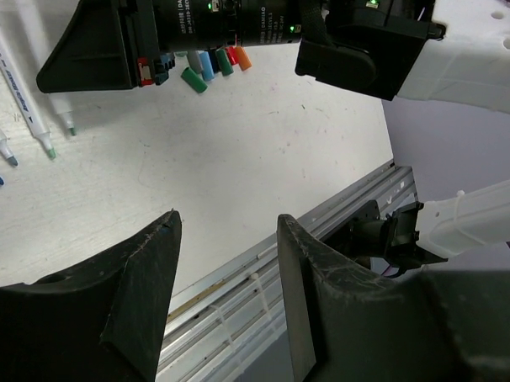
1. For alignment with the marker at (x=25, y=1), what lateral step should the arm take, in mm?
It's 171 millimeters to the left.
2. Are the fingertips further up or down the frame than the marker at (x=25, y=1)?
In the frame, the fingertips appear further down.
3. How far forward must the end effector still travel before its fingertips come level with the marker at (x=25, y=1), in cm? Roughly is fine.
20 centimeters forward.
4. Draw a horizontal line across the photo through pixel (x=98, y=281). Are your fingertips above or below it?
The fingertips appear above pixel (x=98, y=281) in the photo.
